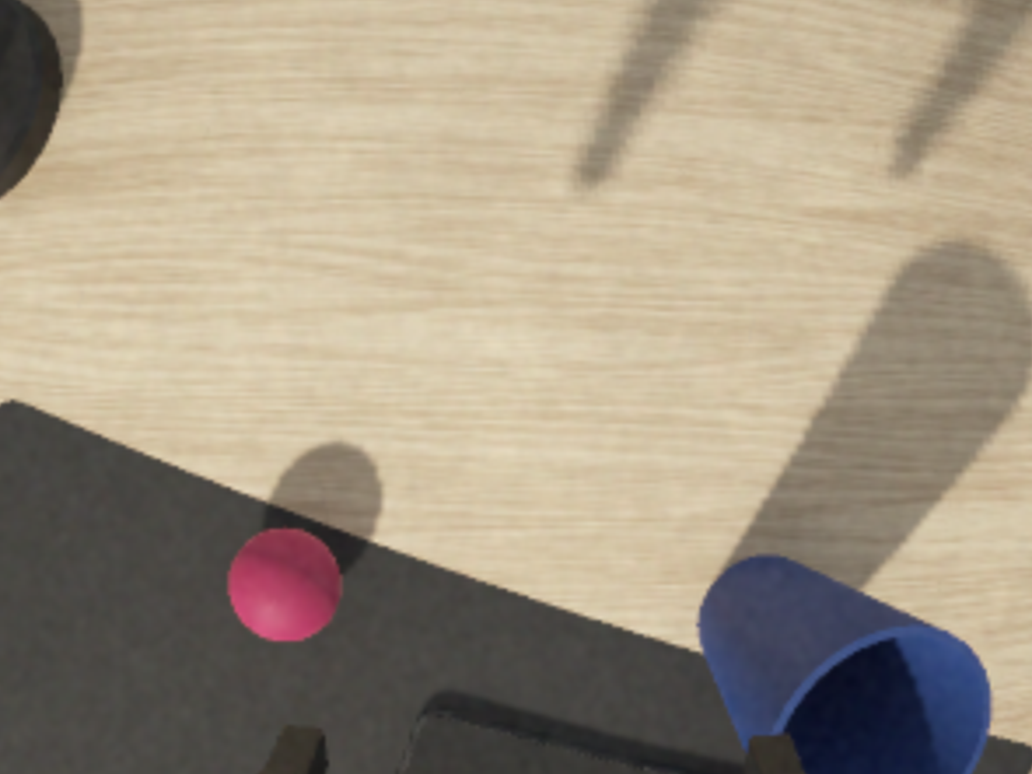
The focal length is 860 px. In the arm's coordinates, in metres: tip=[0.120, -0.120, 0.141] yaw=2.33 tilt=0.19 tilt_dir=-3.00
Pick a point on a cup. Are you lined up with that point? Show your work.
Cup: pixel (862, 712)
Where the gripper would land: (499, 567)
Offset right in the picture ~ 0.126 m
Offset up in the picture ~ -0.043 m
Picture right, in the arm's axes = (cos(yaw), sin(yaw)) = (cos(2.33), sin(2.33)) = (-0.688, 0.725)
Picture up, in the arm's axes = (-sin(yaw), cos(yaw)) = (-0.725, -0.688)
Move = offset right * picture right + offset up * picture up = 0.126 * (-0.688, 0.725) + (-0.043) * (-0.725, -0.688) = (-0.056, 0.121) m
Goal = tip + move = (0.120, -0.120) + (-0.056, 0.121) = (0.064, 0.001) m
Distance to move = sqrt((-0.056)**2 + 0.121**2) = 0.133 m
Lined up (within 0.02 m)? 0.133 >= 0.02, so no
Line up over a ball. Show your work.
Ball: pixel (285, 583)
Where the gripper would land: (499, 567)
Offset right in the picture ~ -0.072 m
Offset up in the picture ~ 0.007 m
Picture right, in the arm's axes = (cos(yaw), sin(yaw)) = (cos(2.33), sin(2.33)) = (-0.688, 0.725)
Picture up, in the arm's axes = (-sin(yaw), cos(yaw)) = (-0.725, -0.688)
Move = offset right * picture right + offset up * picture up = -0.072 * (-0.688, 0.725) + 0.007 * (-0.725, -0.688) = (0.044, -0.057) m
Goal = tip + move = (0.120, -0.120) + (0.044, -0.057) = (0.164, -0.177) m
Distance to move = sqrt(0.044**2 + (-0.057)**2) = 0.072 m
Lined up before the move (within 0.02 m)? 0.072 >= 0.02, so no
